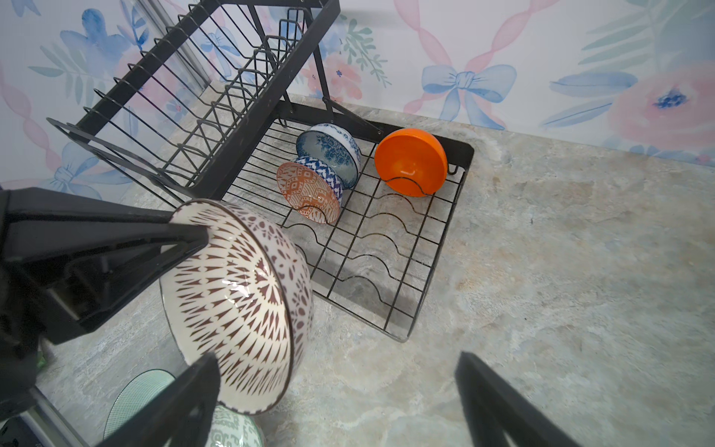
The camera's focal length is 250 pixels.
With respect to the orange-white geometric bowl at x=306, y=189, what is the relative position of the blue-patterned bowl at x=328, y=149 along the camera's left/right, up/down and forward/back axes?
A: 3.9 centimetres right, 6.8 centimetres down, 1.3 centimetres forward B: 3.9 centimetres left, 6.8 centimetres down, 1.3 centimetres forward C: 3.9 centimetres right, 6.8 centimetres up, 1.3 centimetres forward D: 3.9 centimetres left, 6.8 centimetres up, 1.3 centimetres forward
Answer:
C
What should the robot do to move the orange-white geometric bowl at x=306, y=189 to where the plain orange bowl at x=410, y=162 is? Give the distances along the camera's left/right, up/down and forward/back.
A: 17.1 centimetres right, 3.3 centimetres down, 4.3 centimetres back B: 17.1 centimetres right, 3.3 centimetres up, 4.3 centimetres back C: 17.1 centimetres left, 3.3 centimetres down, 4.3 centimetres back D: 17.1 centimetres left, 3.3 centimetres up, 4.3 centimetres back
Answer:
B
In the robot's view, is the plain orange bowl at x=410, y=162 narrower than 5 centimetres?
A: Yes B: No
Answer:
B
